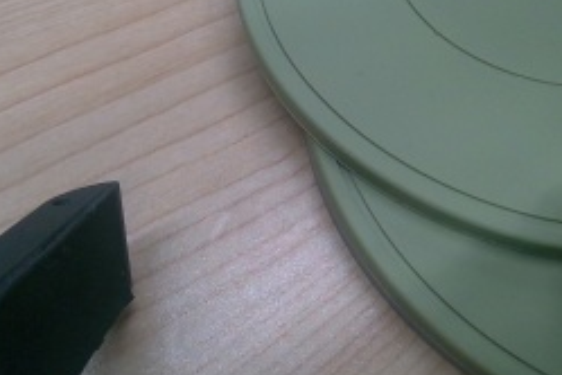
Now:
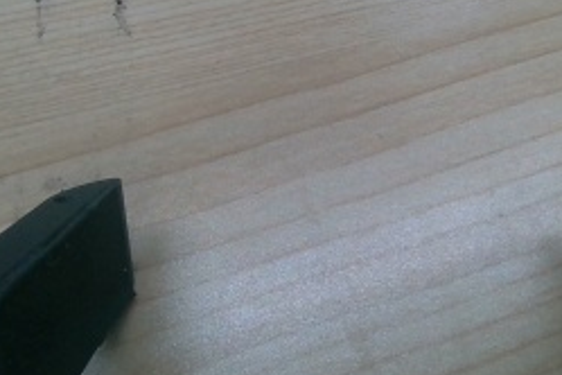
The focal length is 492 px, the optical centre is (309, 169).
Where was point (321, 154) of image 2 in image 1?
out of view
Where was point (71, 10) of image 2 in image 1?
out of view
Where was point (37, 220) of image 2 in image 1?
on the gripper
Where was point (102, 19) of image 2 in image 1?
out of view
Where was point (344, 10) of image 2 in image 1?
out of view
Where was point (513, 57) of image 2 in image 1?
out of view
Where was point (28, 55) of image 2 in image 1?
out of view
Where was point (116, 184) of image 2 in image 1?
on the gripper
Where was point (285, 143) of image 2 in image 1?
out of view
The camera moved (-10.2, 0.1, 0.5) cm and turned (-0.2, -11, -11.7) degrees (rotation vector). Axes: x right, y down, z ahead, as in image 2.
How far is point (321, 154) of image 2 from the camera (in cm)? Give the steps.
Match in image 1: out of view, so can't triangulate
Estimated depth ≈ 11.2 cm
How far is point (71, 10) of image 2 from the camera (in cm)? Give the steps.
Match in image 1: out of view, so can't triangulate
Estimated depth ≈ 13.1 cm
